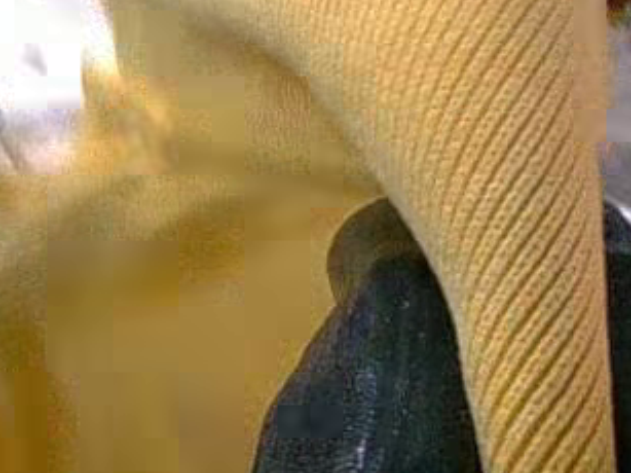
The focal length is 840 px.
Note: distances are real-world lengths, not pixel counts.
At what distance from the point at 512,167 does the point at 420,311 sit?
0.013m

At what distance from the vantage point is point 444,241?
6.0 cm

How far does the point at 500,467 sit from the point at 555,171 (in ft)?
0.069

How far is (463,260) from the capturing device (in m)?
0.059

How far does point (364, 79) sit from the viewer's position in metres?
0.064

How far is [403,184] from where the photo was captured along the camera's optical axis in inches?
2.47

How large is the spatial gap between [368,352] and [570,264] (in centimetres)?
1.6

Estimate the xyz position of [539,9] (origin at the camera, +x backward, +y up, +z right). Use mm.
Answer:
(-58, 17, 16)

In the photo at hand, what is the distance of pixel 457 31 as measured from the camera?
0.059 meters

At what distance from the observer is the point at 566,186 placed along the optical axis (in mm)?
58

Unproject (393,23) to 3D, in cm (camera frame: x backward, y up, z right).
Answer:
(-6.2, 1.6, 0.6)

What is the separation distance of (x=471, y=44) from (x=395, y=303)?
20mm

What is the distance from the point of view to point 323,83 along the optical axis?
0.070m

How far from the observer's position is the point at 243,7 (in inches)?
3.25

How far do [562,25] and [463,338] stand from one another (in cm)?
2.4

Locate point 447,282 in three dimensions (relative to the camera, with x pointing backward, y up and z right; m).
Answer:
(-0.060, -0.003, 0.010)

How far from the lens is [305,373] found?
6.4 cm
